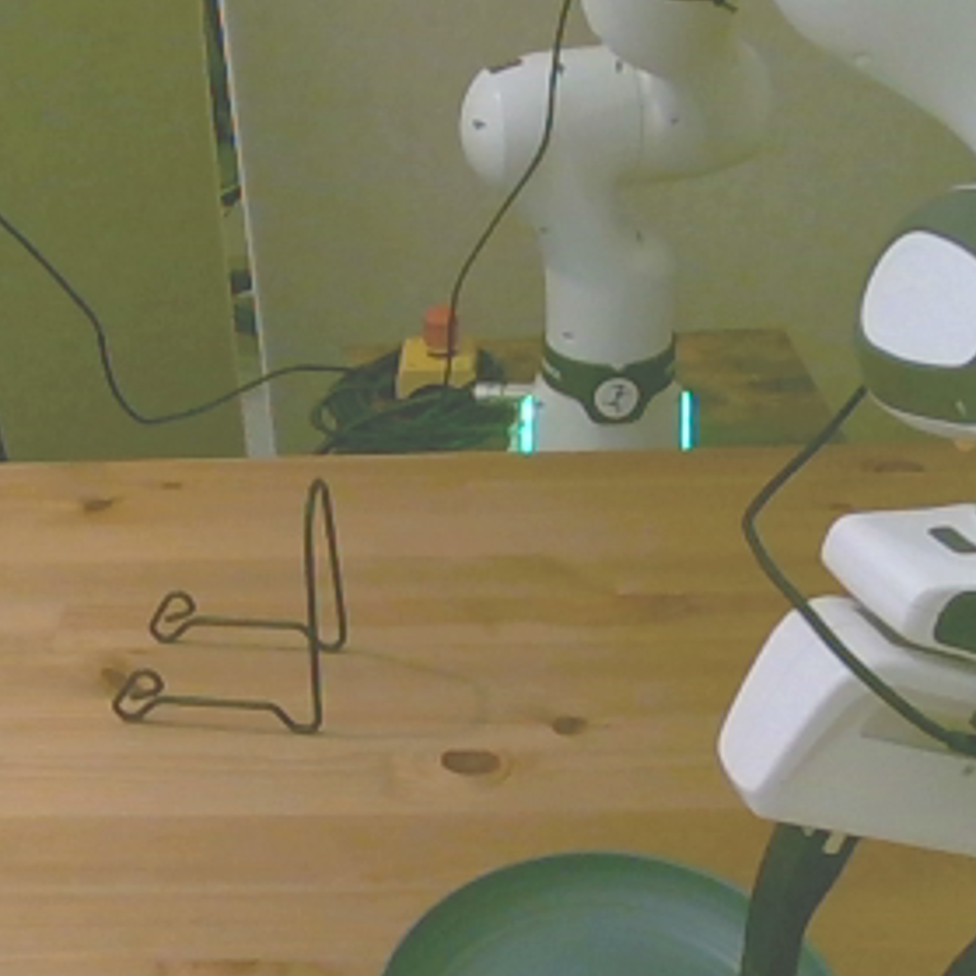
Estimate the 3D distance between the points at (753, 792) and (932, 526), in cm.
11.2
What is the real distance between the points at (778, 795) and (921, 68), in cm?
35.7
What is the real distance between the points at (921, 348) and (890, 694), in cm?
12.5
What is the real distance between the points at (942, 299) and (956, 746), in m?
0.16
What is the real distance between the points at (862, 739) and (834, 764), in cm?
1.3
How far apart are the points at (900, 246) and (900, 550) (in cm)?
12.8
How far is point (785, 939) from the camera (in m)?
0.51
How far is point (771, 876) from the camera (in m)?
0.51
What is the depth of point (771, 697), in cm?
46.7
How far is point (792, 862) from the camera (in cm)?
50.0
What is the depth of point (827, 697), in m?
0.45
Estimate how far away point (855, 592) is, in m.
0.46
